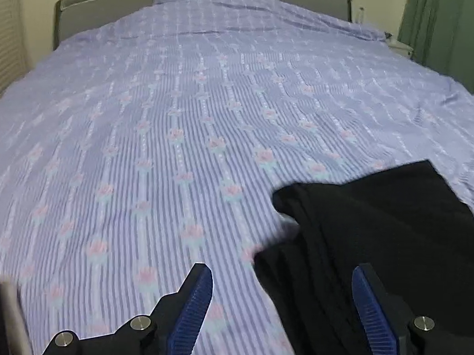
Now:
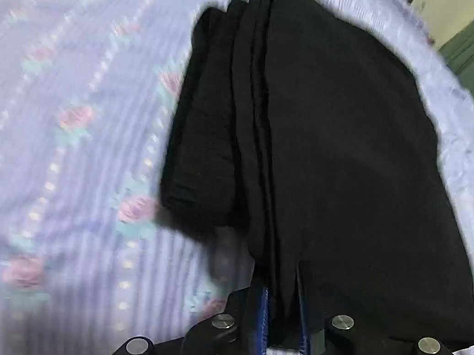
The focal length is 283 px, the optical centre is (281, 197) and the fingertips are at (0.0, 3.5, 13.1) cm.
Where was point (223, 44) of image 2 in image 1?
[299, 274]
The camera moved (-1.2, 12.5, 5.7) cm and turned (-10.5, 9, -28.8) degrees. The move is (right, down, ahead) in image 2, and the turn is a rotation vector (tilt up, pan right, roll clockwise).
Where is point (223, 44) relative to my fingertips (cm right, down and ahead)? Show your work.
In image 1: (299, 274)
Lens distortion: too large to triangulate
Depth by eye ≈ 16.3 cm
Right of the camera ≈ -3.8 cm
Down from the camera ≈ -10.1 cm
From the fingertips = (right, down, depth) - fingertips = (-3.8, -10.1, 16.3) - (0.0, 3.5, 13.1) = (-3.8, -13.6, 3.2) cm
Between the fingers? no
